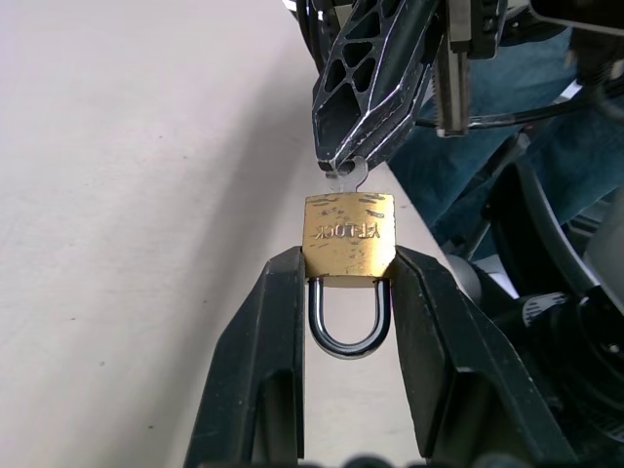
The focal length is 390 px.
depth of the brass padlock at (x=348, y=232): 90 millimeters
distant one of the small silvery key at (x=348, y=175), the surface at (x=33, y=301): the surface at (x=33, y=301)
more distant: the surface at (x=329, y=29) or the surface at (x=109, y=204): the surface at (x=109, y=204)
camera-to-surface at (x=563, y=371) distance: 282 millimeters
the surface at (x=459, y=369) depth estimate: 59 millimeters
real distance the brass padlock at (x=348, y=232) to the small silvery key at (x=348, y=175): 18 millimeters
